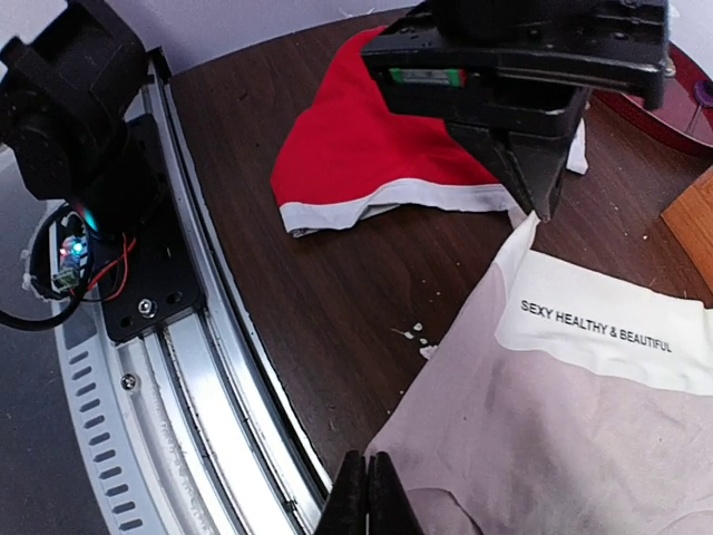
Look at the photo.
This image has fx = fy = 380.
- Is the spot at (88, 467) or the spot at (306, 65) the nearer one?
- The closer one is the spot at (88, 467).
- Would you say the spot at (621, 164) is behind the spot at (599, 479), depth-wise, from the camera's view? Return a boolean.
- True
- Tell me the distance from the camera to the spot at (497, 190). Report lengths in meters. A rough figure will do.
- Around 0.24 m.
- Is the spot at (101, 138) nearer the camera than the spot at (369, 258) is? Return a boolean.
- True
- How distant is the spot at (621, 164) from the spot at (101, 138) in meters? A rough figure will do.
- That's roughly 0.39 m.
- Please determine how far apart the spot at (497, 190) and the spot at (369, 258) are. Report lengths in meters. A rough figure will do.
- Straight line: 0.10 m.
